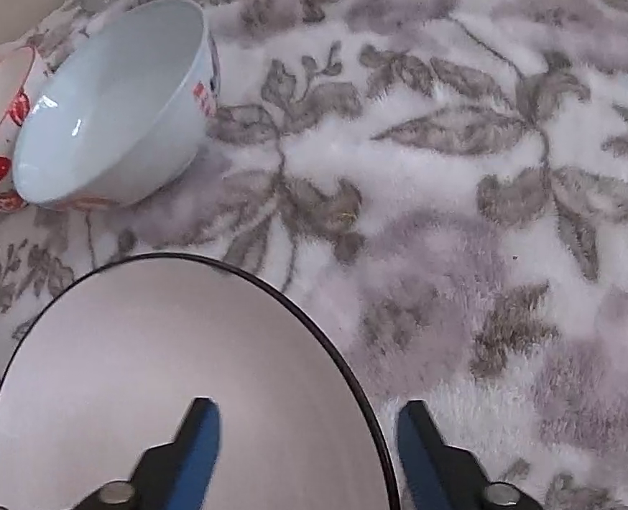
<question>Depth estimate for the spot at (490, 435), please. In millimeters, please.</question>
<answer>From where the picture was taken, the spot at (490, 435) is about 119 mm away.</answer>
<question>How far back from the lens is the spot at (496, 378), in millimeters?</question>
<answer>The spot at (496, 378) is at a depth of 125 mm.</answer>
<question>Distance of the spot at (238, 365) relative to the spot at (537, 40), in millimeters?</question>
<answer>A straight line from the spot at (537, 40) to the spot at (238, 365) would be 188 mm long.</answer>
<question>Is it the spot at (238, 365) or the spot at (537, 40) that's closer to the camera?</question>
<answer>Of the spot at (238, 365) and the spot at (537, 40), the camera is closer to the spot at (238, 365).</answer>
